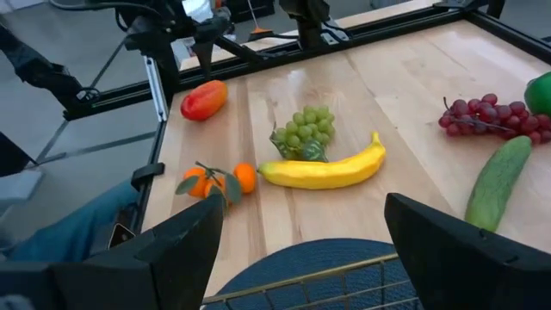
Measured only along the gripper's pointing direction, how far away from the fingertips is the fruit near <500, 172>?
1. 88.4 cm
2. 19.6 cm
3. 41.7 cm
2. 19.6 cm
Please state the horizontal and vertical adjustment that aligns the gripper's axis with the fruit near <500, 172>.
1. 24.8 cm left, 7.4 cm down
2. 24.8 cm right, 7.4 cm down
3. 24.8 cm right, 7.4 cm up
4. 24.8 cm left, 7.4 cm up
2. 24.8 cm right, 7.4 cm down
